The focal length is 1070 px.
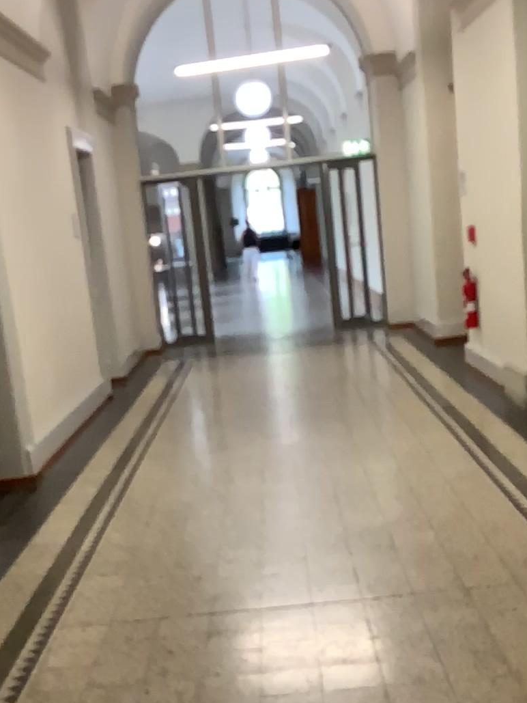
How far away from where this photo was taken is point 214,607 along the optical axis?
417 centimetres

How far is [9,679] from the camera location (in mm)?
3663

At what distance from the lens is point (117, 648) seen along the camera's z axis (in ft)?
12.6

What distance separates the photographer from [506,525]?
4826 mm

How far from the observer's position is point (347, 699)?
327 centimetres

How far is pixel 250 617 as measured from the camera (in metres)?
4.03
